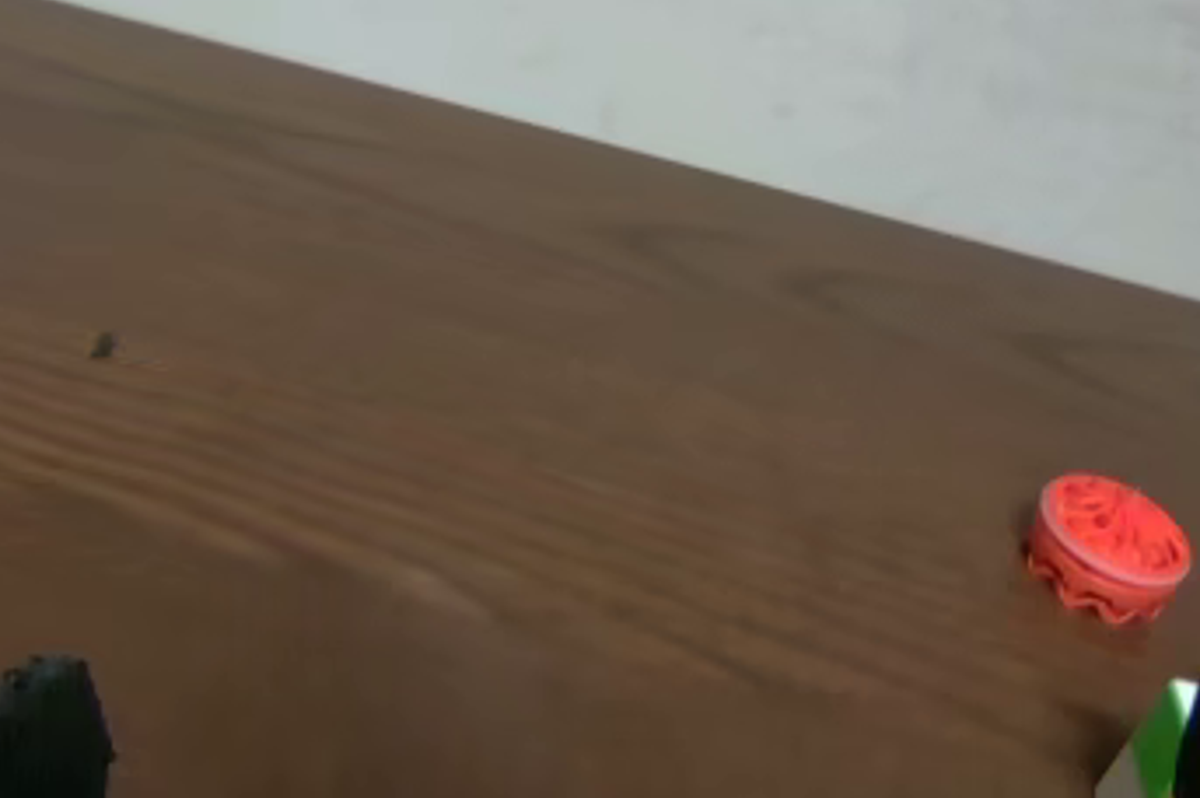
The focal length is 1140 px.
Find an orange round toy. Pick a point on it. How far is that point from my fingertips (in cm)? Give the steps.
Where the fingertips would meet: pixel (613, 720), depth ≈ 9.5 cm
Orange round toy: pixel (1110, 547), depth ≈ 37.5 cm
Ahead = object depth - fingertip depth = 37.5 - 9.5 = 28.0 cm
Right of the fingertips ≈ 16.1 cm
Down from the fingertips ≈ 4.2 cm
Distance = sqrt(ahead^2 + right^2 + down^2) = sqrt(28.0^2 + 16.1^2 + 4.2^2) = 32.6 cm
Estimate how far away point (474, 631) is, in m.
0.317
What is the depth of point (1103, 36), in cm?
54.9
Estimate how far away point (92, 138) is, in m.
0.500
